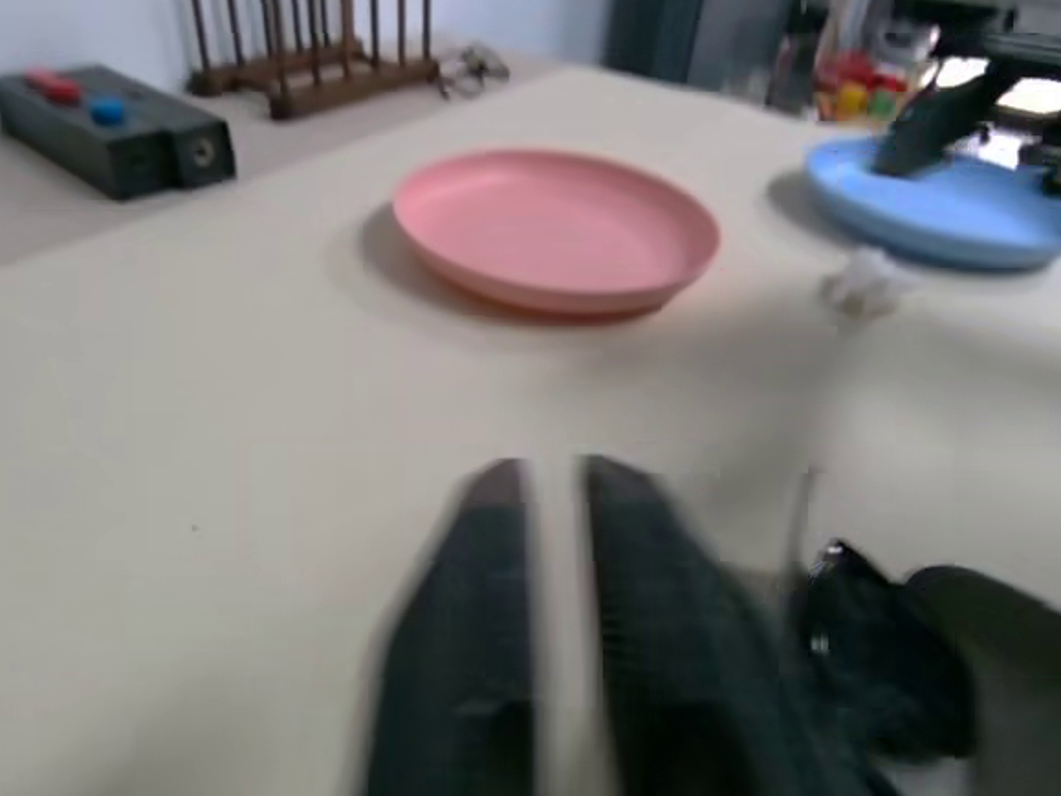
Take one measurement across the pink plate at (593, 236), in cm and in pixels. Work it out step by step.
True span ~ 17.9 cm
Edge pixels: (395, 212), (715, 252)
Span in pixels = sqrt((715 - 395)**2 + (252 - 212)**2) = 322 px
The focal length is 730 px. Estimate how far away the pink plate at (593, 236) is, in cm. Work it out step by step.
Depth = focal length * true span / span in pixels = 730 * 17.9 / 322 = 40.6 cm
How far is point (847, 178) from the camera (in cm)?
55.0
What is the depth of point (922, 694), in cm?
19.6
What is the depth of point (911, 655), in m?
0.202
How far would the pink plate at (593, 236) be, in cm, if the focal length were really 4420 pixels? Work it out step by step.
Depth = focal length * true span / span in pixels = 4420 * 17.9 / 322 = 245.7 cm
